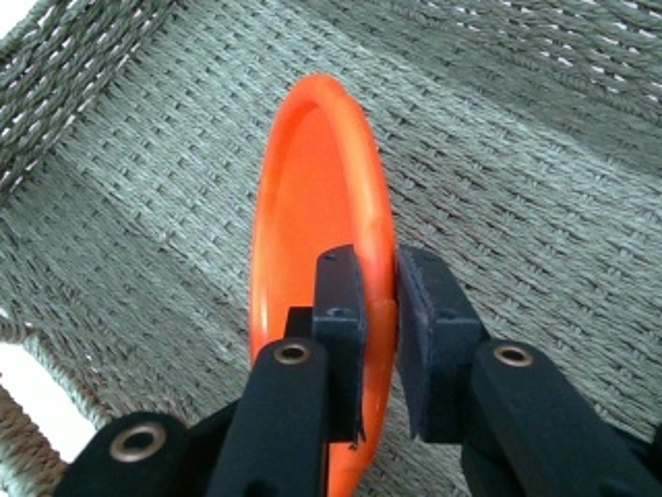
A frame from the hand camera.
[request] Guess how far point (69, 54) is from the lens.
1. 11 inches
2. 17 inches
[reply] 1. 11 inches
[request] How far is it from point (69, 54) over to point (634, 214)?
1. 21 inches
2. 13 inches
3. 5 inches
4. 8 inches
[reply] 2. 13 inches
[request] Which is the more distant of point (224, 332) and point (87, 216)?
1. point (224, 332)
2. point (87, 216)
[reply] 2. point (87, 216)
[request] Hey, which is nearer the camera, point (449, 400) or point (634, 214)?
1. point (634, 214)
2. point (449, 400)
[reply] 2. point (449, 400)
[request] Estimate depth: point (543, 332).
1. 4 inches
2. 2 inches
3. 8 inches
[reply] 3. 8 inches
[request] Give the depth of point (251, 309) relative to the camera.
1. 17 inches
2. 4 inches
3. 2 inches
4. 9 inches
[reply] 4. 9 inches
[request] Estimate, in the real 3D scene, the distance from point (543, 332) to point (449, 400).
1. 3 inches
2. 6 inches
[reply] 2. 6 inches
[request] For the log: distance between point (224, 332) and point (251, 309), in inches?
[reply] 1 inch
